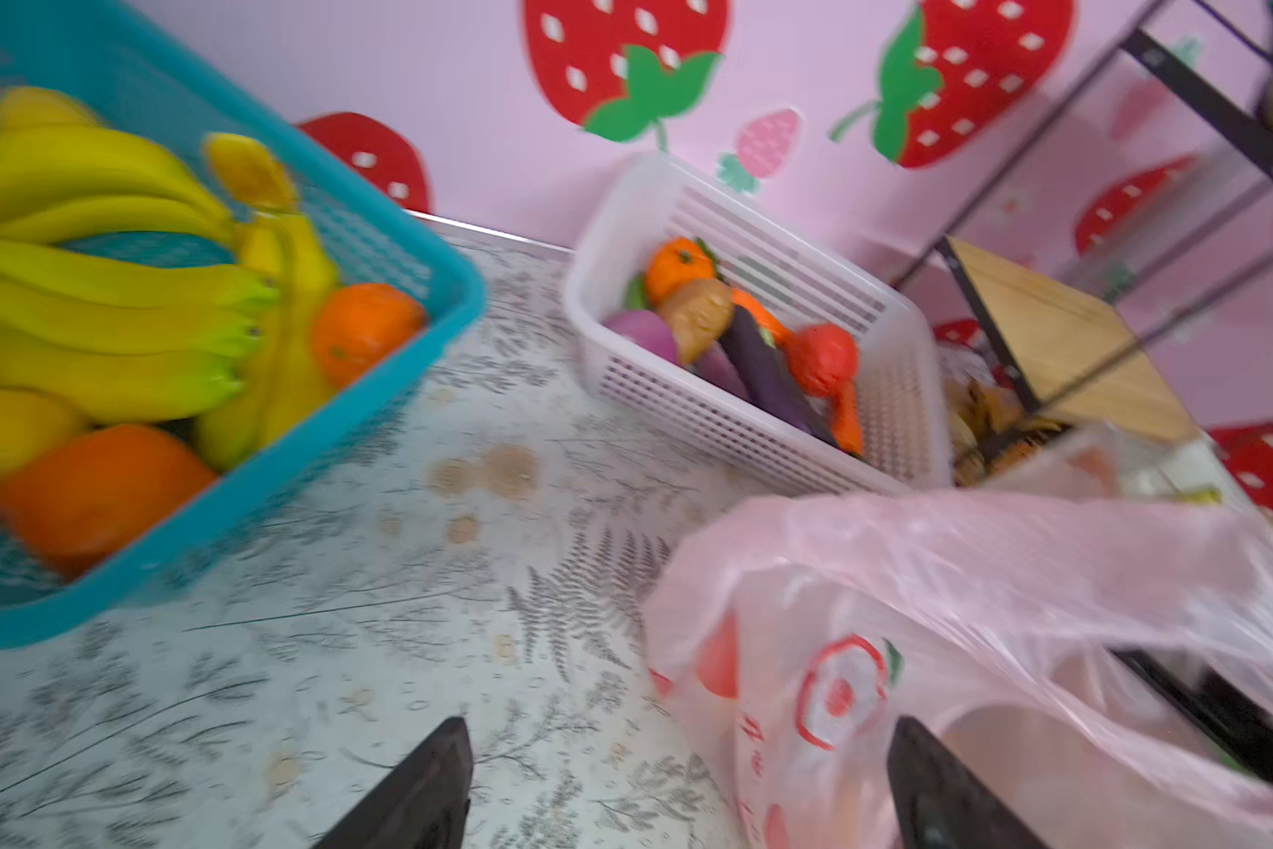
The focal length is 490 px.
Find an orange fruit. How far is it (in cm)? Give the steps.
Pixel: (369, 319)
Edges: (315, 358), (402, 292)
Size in the image = √((402 − 315)² + (358 − 292)²) = 109 px
Real size ≈ 6.5 cm
Depth = focal length × real size ÷ size in the image = 490 × 6.5 ÷ 109 = 29.2 cm
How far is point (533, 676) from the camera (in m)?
0.317
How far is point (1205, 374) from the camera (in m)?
0.603
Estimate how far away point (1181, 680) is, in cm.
22.8
